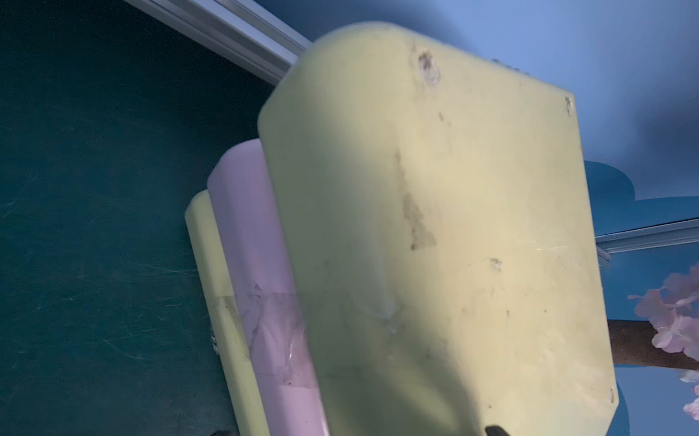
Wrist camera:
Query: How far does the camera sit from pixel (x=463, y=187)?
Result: 101 millimeters
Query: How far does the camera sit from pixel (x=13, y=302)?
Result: 193 millimeters
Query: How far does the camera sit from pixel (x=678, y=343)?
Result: 293 millimeters
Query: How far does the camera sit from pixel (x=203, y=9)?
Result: 205 millimeters
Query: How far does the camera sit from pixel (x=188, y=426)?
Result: 231 millimeters
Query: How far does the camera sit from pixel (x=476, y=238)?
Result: 102 millimeters
